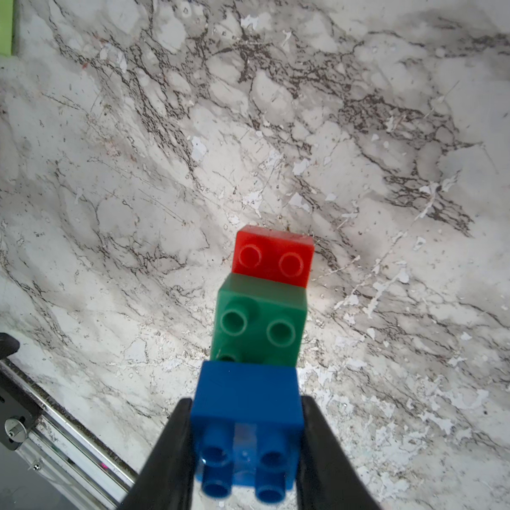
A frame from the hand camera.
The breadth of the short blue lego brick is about 3 cm.
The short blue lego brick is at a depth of 8 cm.
